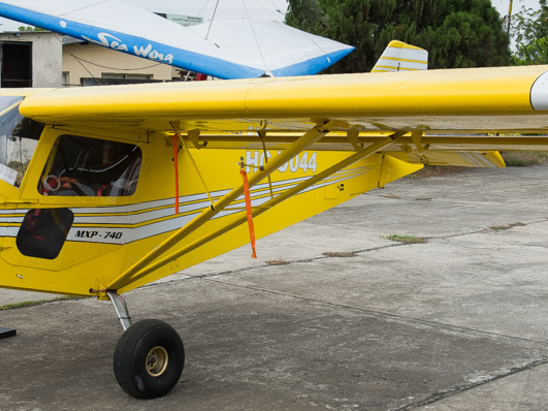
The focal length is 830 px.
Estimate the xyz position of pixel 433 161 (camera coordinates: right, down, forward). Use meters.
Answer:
(1.30, -0.35, 6.82)

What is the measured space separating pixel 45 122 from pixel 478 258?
6943 millimetres

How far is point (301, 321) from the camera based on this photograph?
26.1 ft

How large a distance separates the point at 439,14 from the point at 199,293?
1628 cm

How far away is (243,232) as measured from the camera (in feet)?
24.9

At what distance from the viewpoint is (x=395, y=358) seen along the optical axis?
677 centimetres

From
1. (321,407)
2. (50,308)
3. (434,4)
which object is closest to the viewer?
(321,407)

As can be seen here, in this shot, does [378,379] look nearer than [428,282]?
Yes

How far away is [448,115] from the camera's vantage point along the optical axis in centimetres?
435

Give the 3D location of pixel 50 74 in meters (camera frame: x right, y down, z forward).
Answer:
(-5.35, -3.12, 19.90)

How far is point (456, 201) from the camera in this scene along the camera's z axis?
17135mm

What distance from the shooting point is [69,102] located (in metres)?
5.64

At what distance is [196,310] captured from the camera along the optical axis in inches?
327

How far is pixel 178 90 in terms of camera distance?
537 cm

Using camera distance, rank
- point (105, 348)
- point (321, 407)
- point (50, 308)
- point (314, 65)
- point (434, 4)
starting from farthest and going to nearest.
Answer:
point (434, 4)
point (314, 65)
point (50, 308)
point (105, 348)
point (321, 407)

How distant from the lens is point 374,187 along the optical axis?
334 inches

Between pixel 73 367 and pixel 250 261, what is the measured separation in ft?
15.2

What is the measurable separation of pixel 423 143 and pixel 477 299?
3.58 meters

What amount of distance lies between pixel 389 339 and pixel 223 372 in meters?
1.72

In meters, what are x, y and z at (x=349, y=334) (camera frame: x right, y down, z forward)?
(0.68, 1.16, 7.52)

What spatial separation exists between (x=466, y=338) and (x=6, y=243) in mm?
4052

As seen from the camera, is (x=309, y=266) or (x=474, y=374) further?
(x=309, y=266)

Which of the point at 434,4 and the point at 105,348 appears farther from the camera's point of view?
the point at 434,4
